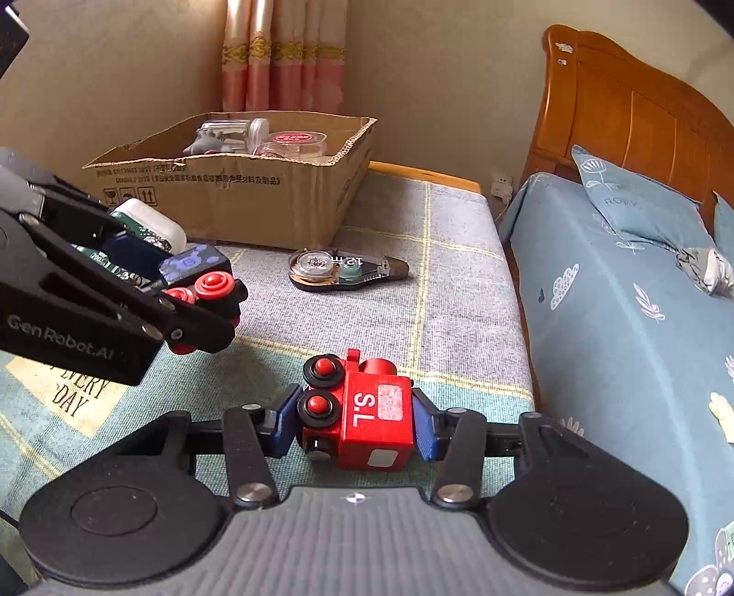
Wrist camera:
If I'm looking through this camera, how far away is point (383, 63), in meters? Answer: About 1.036 m.
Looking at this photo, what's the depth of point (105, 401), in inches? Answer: About 6.0 in.
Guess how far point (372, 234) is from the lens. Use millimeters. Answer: About 304 mm.
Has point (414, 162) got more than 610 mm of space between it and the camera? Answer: Yes.
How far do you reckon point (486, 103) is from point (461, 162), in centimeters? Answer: About 28.0 cm.
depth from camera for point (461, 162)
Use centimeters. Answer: About 124.7 cm.
